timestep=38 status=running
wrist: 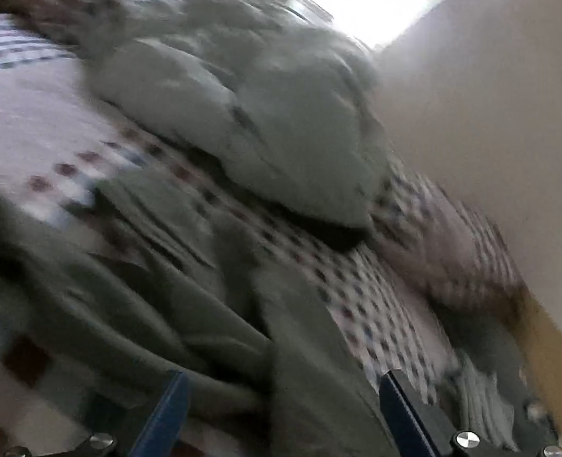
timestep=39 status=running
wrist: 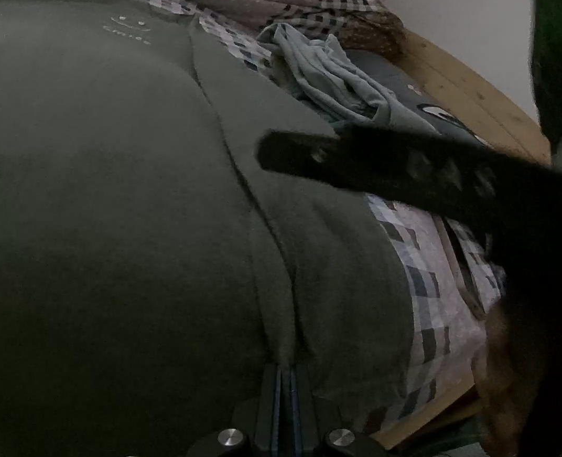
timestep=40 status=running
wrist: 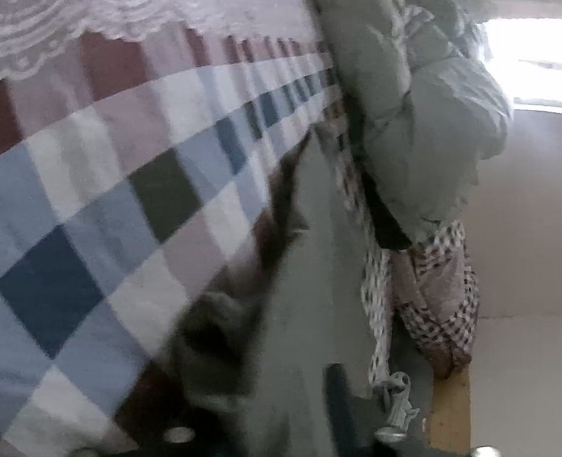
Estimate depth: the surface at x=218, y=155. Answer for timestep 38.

44.1 cm

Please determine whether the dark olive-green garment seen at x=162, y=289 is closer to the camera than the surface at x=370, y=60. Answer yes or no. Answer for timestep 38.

yes

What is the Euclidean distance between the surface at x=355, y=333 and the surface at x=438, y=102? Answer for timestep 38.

115.0 cm

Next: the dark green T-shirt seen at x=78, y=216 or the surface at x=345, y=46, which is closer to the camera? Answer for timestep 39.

the dark green T-shirt seen at x=78, y=216

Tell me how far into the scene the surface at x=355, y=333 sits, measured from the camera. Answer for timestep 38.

42.9 cm

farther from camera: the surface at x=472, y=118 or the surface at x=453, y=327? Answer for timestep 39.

the surface at x=472, y=118

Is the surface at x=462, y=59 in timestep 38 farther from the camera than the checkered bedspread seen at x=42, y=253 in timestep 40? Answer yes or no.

yes

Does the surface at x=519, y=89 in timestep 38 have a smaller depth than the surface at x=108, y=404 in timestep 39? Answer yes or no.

no

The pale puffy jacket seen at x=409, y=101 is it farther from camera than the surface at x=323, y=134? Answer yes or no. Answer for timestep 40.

yes

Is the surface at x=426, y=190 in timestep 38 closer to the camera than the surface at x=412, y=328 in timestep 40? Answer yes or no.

yes

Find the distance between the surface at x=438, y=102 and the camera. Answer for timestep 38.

116.7 cm

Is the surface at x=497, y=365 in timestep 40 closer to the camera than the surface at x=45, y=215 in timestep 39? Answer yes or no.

no

